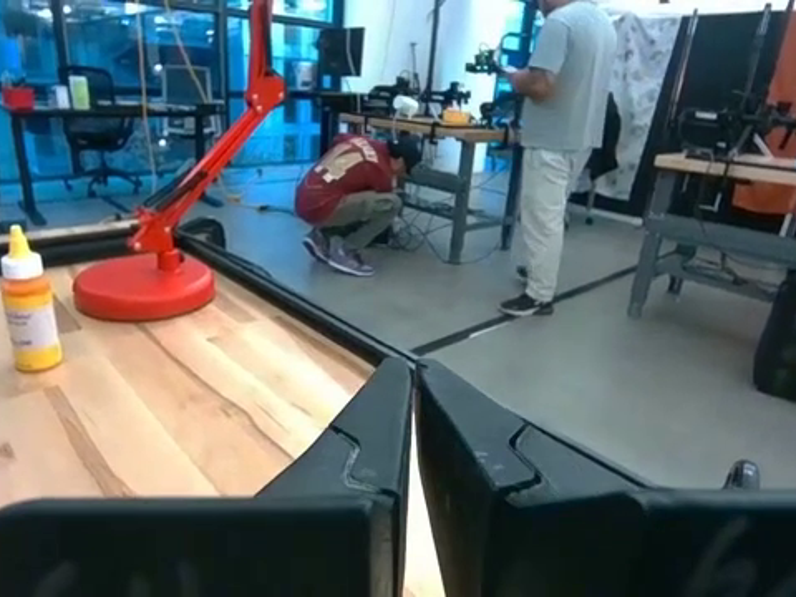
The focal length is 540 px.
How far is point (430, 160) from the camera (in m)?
3.211
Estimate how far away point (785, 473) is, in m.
1.533
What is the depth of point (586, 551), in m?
0.041
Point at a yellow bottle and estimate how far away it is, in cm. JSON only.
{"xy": [25, 284], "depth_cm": 42.4}
